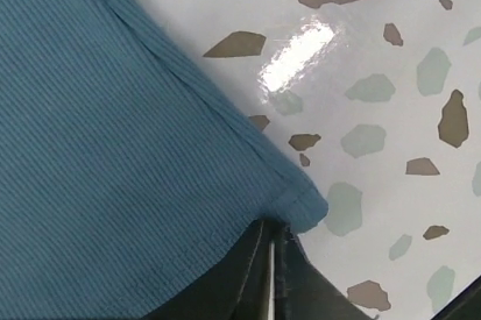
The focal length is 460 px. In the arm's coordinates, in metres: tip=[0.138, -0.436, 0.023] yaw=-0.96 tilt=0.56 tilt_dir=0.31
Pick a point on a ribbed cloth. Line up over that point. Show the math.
Ribbed cloth: at (92, 175)
Where the gripper would land: (269, 221)
Gap right in the picture ≈ -0.054 m
Gap up in the picture ≈ 0.021 m
Picture right, in the arm's axes = (cos(yaw), sin(yaw)) = (cos(-0.96), sin(-0.96)) = (0.574, -0.819)
Picture up, in the arm's axes = (-sin(yaw), cos(yaw)) = (0.819, 0.574)
Move = gap right · picture right + gap up · picture up = -0.054 · (0.574, -0.819) + 0.021 · (0.819, 0.574) = (-0.014, 0.056) m
New position = tip + move = (0.138, -0.436) + (-0.014, 0.056) = (0.124, -0.380) m
Length of the move = √((-0.014)² + 0.056²) = 0.058 m
Lined up before moving (within 0.02 m)? 0.058 ≥ 0.02, so no
